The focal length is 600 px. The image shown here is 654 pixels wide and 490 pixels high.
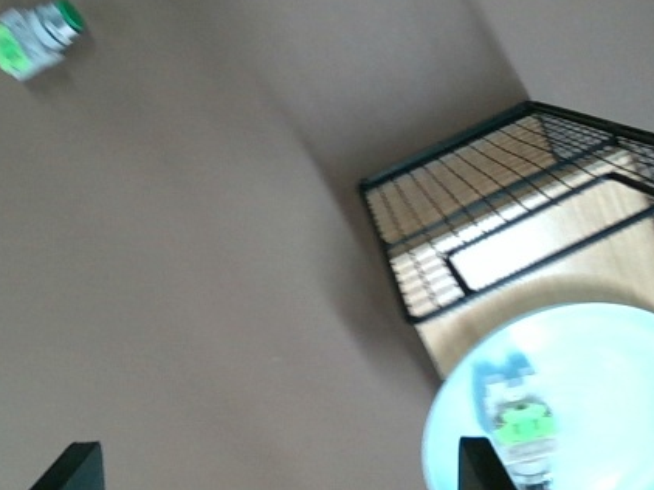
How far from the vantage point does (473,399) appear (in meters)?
0.369

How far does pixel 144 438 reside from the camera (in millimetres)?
570

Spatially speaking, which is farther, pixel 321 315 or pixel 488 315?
pixel 321 315

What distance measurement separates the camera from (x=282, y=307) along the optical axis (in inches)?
20.87

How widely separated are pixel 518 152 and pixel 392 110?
0.336 ft

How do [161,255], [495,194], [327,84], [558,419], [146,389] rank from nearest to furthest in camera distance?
[495,194]
[558,419]
[327,84]
[161,255]
[146,389]

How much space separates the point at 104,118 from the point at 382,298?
0.275 m

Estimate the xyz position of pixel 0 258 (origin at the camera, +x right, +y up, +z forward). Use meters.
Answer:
(-0.277, -0.011, 0.506)

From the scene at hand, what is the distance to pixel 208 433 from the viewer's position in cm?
57.1

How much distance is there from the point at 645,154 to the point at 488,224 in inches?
3.55

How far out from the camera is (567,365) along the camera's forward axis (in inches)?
14.66

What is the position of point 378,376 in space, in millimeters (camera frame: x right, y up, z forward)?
(48, -120, 557)

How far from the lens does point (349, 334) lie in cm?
54.1

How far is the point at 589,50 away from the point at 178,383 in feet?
1.477

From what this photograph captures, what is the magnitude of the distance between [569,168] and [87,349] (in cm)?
42.6

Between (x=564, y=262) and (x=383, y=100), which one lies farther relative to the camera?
(x=383, y=100)

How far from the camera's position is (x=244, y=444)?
0.576m

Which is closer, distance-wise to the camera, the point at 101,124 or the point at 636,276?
the point at 636,276

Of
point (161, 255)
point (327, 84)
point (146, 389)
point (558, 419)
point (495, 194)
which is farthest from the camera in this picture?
point (146, 389)

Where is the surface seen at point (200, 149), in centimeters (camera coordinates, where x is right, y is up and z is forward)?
(-10.2, 7.7, 48.1)

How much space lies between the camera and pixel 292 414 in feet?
1.861

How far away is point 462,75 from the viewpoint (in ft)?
1.539

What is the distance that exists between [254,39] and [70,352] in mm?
319
